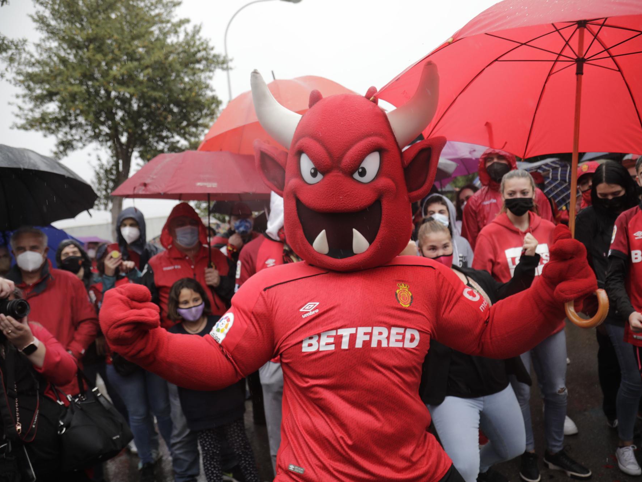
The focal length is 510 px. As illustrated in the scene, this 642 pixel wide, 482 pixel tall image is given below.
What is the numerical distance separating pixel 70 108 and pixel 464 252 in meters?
13.6

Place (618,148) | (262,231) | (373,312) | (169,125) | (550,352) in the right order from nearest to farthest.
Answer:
(373,312), (618,148), (550,352), (262,231), (169,125)

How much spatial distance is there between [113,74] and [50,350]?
44.1 ft

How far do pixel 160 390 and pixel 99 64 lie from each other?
13.4 meters

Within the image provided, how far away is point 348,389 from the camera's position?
1851 millimetres

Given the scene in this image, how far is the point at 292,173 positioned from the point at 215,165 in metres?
2.17

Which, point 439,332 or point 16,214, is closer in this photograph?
point 439,332

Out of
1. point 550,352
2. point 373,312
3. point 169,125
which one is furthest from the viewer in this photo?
point 169,125

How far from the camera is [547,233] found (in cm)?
368

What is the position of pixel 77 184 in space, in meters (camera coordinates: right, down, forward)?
(-1.78, -0.41, 3.77)

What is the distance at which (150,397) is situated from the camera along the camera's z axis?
4.15m

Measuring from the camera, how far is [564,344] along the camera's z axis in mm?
3564

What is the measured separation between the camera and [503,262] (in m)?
3.63

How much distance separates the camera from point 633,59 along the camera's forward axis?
244cm

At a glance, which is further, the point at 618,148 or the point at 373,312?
the point at 618,148

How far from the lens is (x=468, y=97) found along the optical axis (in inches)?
104

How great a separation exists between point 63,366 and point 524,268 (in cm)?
253

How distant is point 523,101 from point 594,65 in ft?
1.20

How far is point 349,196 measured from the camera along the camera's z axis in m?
1.92

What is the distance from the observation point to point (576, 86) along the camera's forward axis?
7.67 ft

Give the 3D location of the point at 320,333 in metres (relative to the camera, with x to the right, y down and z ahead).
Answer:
(0.00, 0.34, 1.88)

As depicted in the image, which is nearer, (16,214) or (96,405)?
(96,405)

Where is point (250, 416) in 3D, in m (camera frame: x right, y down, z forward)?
(-0.75, 1.87, 5.43)
